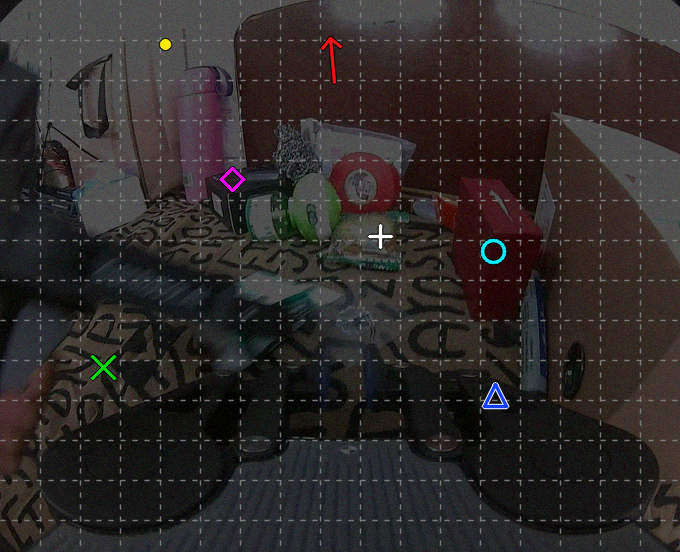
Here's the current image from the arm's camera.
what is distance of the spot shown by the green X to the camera roughly 164 millimeters
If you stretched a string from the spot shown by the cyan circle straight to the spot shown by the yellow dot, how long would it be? roughly 501 millimeters
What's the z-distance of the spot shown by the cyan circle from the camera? roughly 161 millimeters
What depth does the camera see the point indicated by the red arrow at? roughly 272 millimeters
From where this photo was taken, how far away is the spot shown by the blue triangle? roughly 77 millimeters
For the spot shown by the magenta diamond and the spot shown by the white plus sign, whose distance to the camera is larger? the spot shown by the magenta diamond
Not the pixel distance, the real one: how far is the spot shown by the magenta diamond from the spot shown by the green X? roughly 234 millimeters
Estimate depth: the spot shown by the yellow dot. roughly 312 millimeters
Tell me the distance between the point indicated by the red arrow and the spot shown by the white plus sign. roughly 233 millimeters
